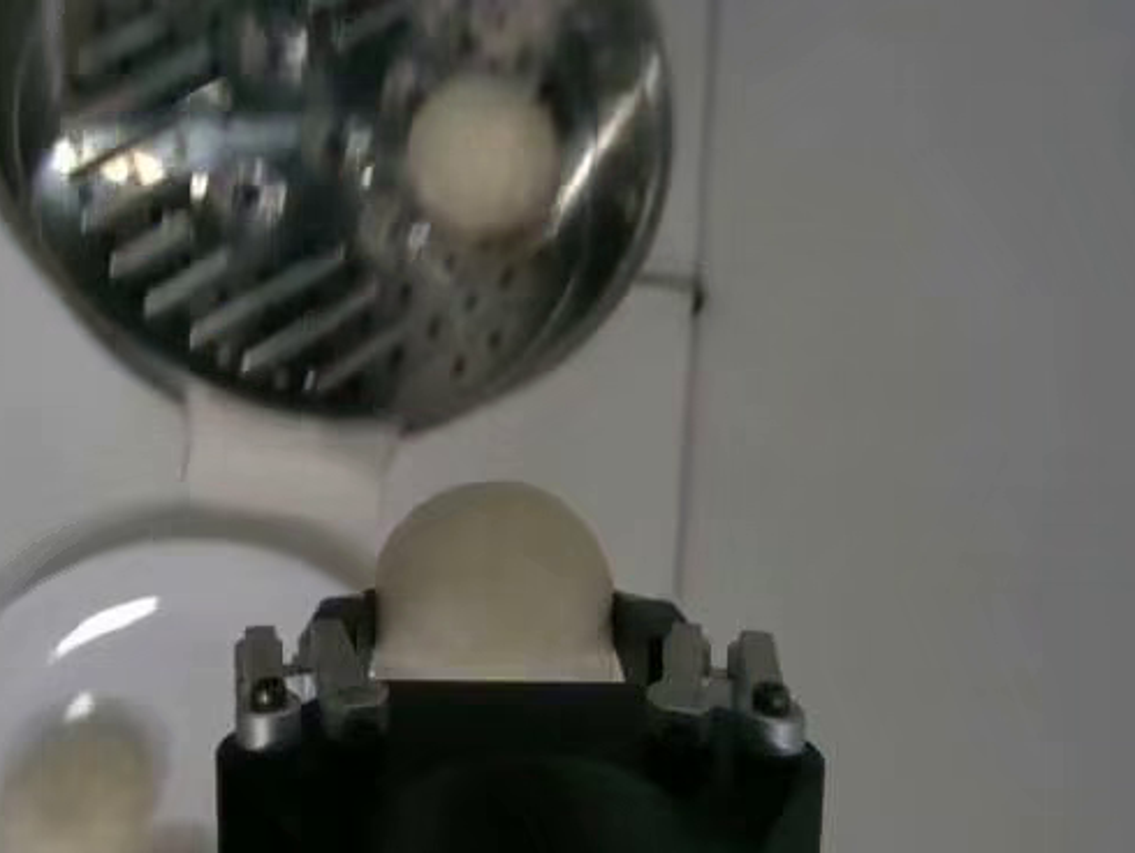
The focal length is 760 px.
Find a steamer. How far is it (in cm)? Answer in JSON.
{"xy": [311, 200], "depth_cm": 39.5}
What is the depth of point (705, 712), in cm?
15.0
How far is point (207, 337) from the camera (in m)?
0.373
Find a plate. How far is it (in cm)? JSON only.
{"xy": [10, 671], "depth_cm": 44.1}
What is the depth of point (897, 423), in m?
0.559
